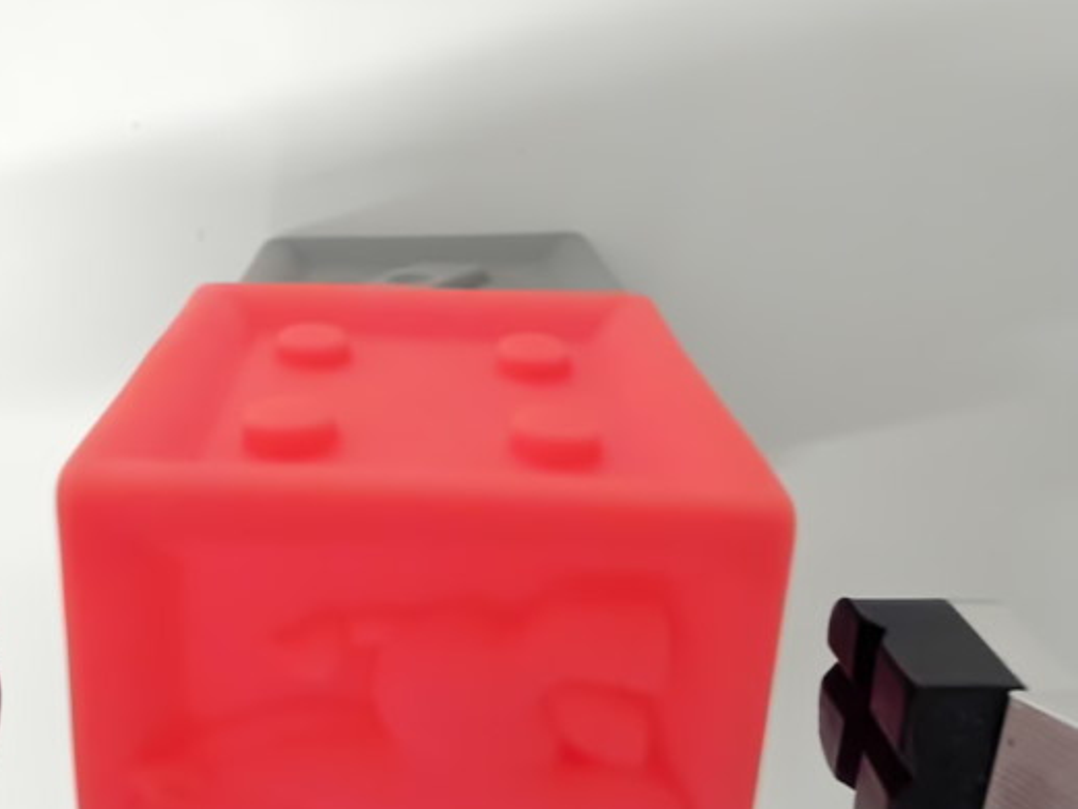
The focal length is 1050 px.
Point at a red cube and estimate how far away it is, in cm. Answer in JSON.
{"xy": [427, 559], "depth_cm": 7.9}
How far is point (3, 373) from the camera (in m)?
0.185
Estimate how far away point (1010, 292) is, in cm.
18.1
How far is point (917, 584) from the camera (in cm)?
19.7
